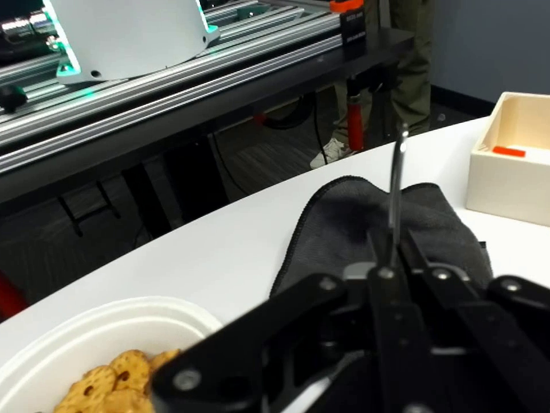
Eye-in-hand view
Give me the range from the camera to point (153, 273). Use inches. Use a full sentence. The estimated depth of point (153, 273) from the camera is 15.6 in.
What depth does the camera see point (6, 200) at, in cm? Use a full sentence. The range from the camera to point (6, 200) is 36.0 cm.
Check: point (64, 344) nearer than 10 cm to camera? no
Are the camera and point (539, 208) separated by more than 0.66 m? no
